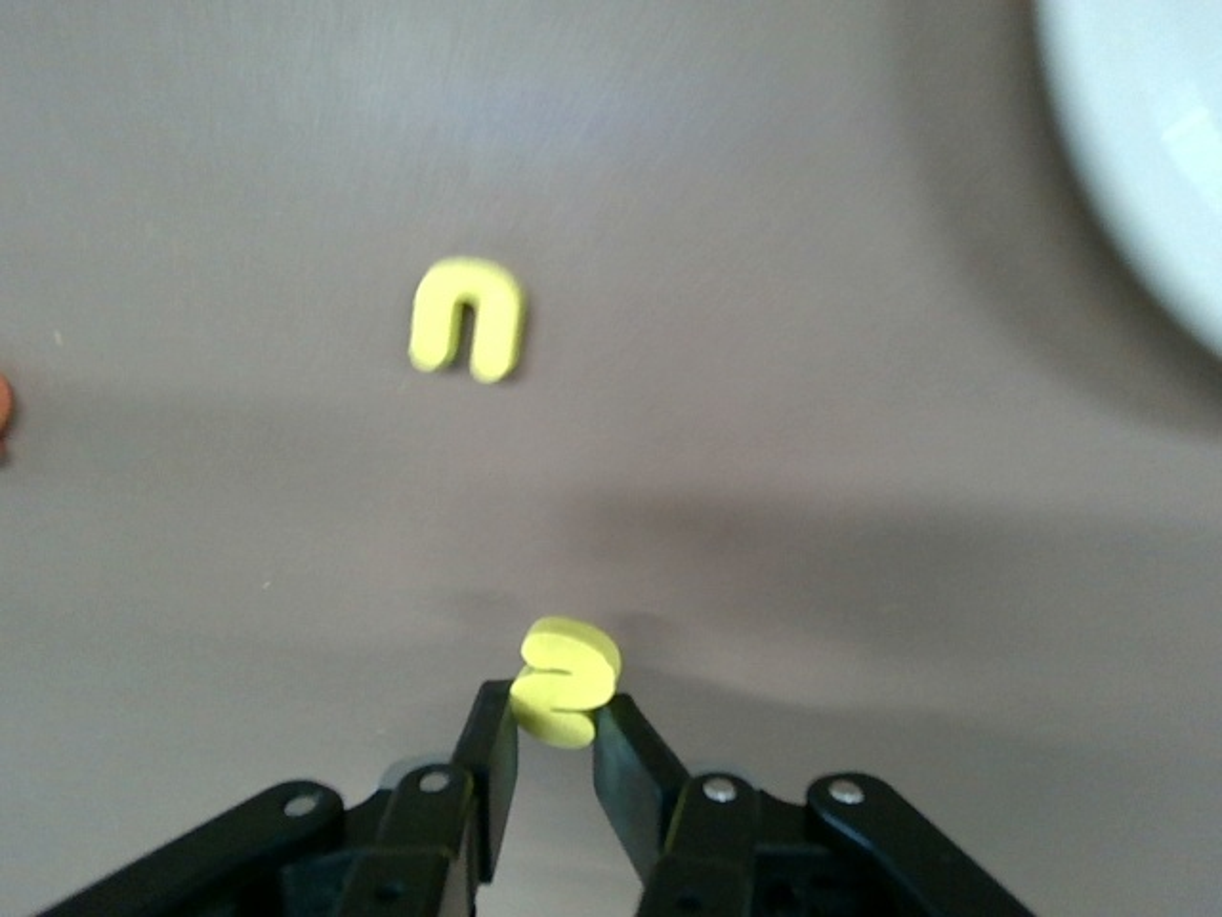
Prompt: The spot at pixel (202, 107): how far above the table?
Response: Its height is 0 millimeters.

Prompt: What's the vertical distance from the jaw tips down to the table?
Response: The drop is 25 millimeters.

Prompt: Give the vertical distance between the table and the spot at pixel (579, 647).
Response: Its height is 35 millimeters.

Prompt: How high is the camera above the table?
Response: It's 171 millimeters up.

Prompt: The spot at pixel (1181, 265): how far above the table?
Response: Its height is 19 millimeters.

